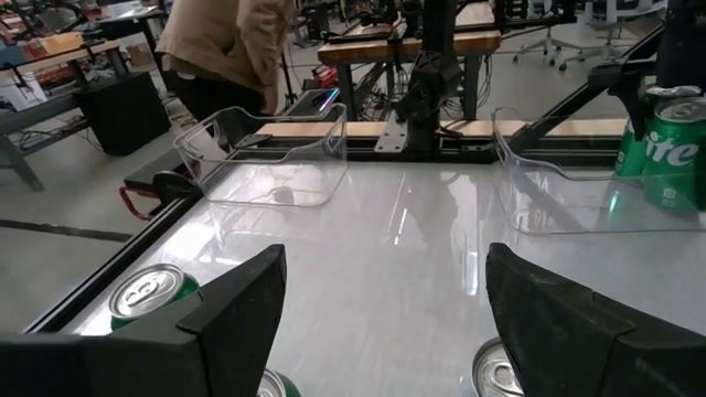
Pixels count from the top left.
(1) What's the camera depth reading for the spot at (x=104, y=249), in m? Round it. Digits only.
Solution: 2.2
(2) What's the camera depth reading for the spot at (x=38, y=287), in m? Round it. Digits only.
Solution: 2.0
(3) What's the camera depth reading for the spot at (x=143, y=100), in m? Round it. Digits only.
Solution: 3.6
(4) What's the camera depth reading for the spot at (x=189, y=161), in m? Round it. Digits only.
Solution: 0.6
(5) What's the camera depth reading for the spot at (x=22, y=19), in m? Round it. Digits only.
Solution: 3.2
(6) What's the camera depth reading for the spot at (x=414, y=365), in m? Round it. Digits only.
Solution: 0.3
